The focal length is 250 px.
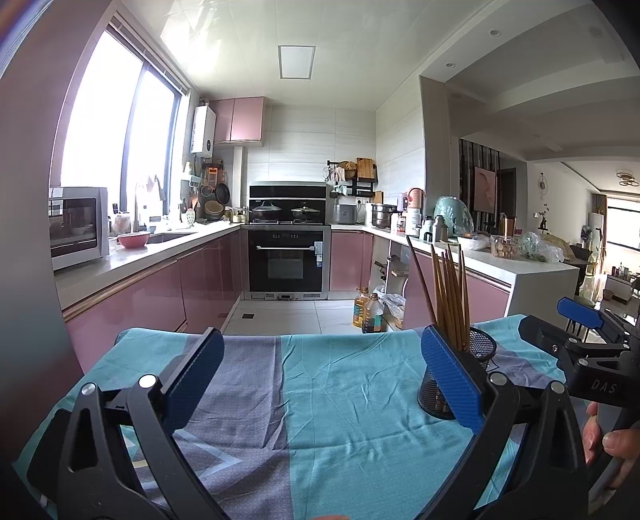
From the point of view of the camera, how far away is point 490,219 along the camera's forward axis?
3.210 metres

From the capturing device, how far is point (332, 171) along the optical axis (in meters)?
2.766

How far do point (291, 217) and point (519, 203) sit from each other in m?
4.004

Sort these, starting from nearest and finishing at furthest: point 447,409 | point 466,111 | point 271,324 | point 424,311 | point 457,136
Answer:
point 447,409 → point 424,311 → point 271,324 → point 466,111 → point 457,136

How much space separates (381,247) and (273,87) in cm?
195.8

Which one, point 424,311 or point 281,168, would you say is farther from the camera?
point 281,168

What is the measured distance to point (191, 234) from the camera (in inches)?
53.76

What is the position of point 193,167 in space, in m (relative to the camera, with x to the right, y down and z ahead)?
(-1.266, -0.909, 2.077)

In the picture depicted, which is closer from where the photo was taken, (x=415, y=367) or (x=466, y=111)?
(x=415, y=367)

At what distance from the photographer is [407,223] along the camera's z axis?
185.8 cm

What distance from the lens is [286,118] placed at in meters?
2.600

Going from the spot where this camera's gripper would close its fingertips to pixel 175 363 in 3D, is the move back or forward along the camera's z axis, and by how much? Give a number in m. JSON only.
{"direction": "back", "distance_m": 0.054}

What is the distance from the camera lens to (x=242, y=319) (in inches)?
79.57

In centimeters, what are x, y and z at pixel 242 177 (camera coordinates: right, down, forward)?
(-92.0, -95.0, 263.0)

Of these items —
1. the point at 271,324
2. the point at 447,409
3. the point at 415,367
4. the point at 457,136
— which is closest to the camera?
the point at 447,409

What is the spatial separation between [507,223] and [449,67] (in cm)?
134.0

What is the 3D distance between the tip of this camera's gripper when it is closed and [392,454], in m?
0.186

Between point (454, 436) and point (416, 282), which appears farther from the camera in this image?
point (416, 282)

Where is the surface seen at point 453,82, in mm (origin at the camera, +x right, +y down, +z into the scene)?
(1303, -1751, 1706)

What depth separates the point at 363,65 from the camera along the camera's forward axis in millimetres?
1634

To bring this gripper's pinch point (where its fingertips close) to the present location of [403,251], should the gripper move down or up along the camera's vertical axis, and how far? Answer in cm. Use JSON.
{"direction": "up", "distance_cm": 8.8}

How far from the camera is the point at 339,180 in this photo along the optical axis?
2.767 meters

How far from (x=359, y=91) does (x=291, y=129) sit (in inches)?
37.11

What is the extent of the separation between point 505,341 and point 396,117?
2417 millimetres

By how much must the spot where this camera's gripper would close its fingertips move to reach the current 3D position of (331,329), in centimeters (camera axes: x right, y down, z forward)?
(7.8, 52.5, 180.6)

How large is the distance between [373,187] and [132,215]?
253.2cm

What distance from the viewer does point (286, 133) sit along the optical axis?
2642 millimetres
